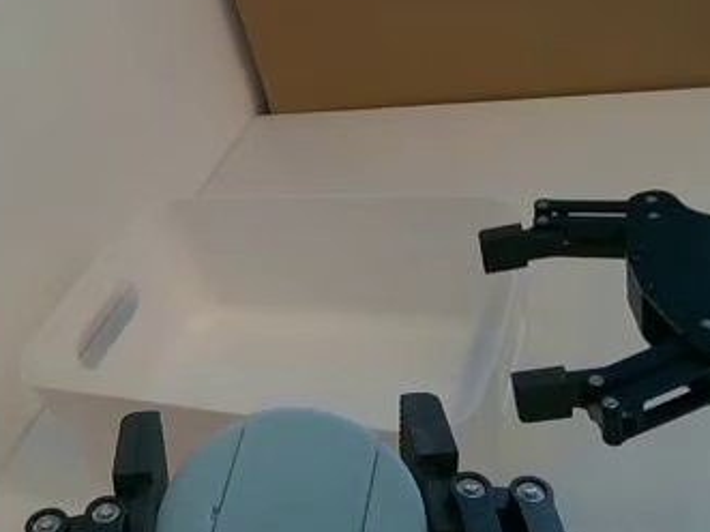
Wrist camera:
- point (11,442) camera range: 63.7 centimetres
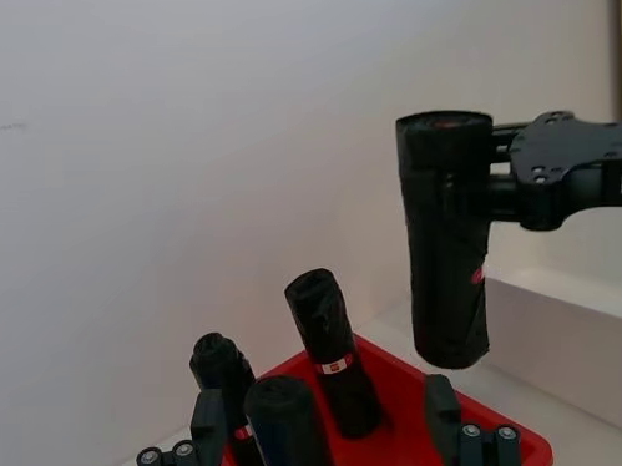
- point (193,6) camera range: 46.8 centimetres
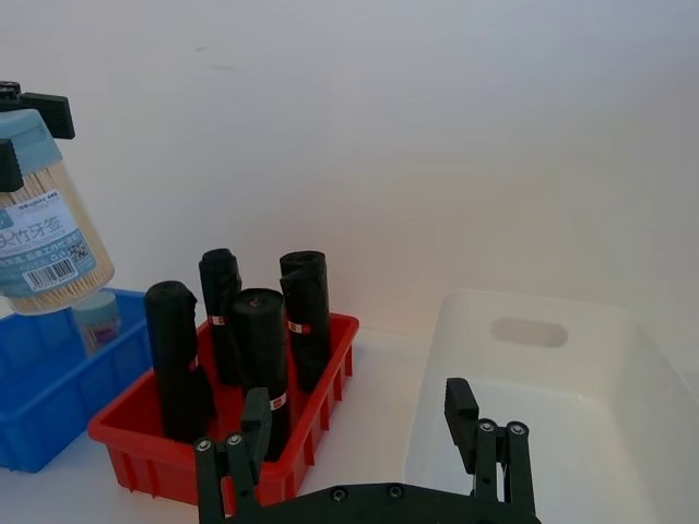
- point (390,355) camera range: 56.1 centimetres
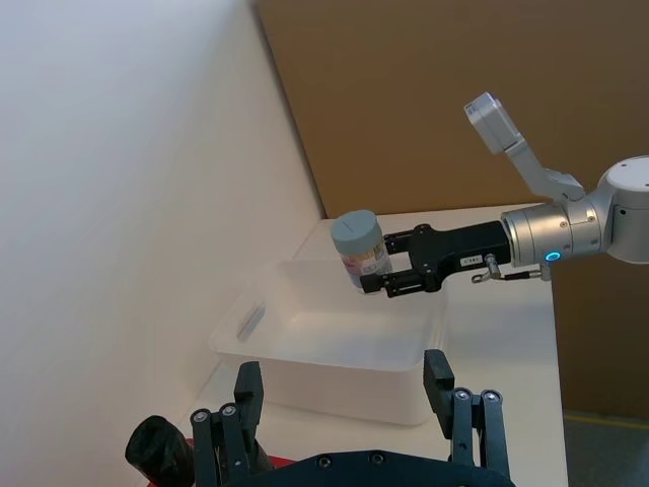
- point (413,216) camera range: 89.3 centimetres
